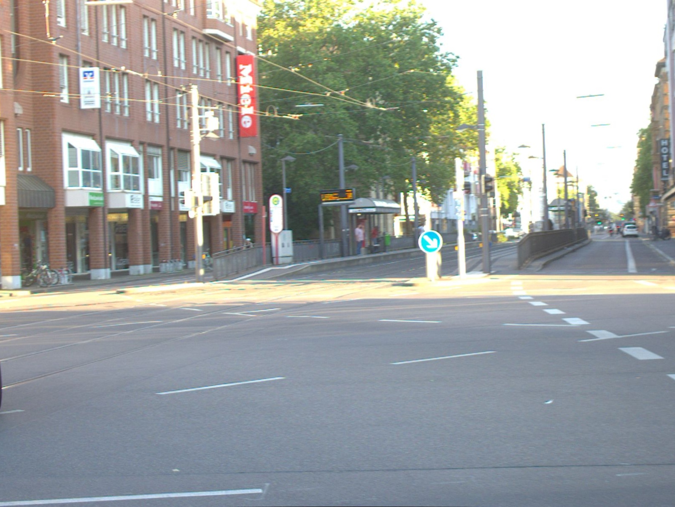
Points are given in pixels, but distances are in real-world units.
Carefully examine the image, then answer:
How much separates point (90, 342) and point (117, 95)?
45472mm

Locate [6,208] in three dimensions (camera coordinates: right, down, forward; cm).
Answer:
(-1323, -177, 5777)

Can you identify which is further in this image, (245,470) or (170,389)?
(170,389)

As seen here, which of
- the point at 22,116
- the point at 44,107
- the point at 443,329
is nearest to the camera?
the point at 443,329

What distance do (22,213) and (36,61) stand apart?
784 cm

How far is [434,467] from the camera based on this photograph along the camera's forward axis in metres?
9.29

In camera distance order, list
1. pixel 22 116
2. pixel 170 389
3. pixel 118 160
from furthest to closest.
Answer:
1. pixel 118 160
2. pixel 22 116
3. pixel 170 389

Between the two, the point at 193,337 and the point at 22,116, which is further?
the point at 22,116

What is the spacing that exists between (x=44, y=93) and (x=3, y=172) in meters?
6.92

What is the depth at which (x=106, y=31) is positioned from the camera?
65.9 m

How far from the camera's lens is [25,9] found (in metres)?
61.3

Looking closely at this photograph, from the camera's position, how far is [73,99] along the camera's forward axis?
61618mm

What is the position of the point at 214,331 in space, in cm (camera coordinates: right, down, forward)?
(-206, 130, 2411)

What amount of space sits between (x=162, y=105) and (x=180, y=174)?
3866 millimetres

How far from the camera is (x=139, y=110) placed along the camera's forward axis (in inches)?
2784

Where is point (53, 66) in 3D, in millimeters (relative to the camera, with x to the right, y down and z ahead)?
(-12040, -7861, 61243)

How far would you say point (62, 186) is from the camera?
201ft

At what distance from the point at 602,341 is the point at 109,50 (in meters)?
51.3

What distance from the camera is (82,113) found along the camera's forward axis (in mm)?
62629

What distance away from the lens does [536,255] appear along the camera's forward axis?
51.2 m

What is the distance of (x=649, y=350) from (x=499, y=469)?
25.4ft

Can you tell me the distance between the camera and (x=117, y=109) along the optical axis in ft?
219
